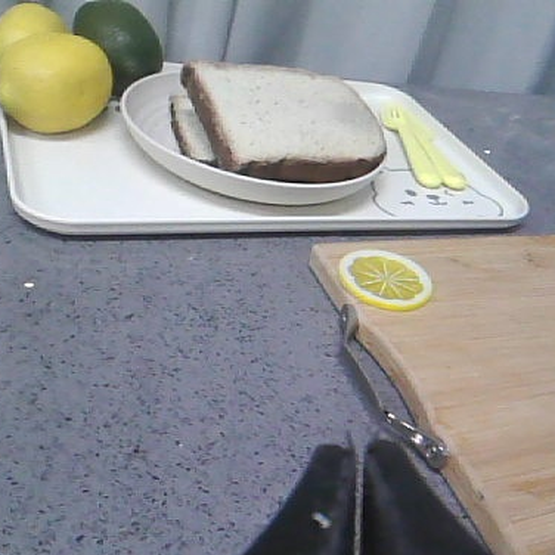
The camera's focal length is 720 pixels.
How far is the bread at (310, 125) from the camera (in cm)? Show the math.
Actual span: about 13.6 cm
Endpoints: (199, 117), (380, 131)
Span in pixels = sqrt((380 - 199)^2 + (131 - 117)^2) = 182 px
Depth = focal length * actual span / span in pixels = 720 * 13.6 / 182 = 53.8 cm
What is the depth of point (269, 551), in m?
0.08
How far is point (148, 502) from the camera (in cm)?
29.1
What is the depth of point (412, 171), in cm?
60.5
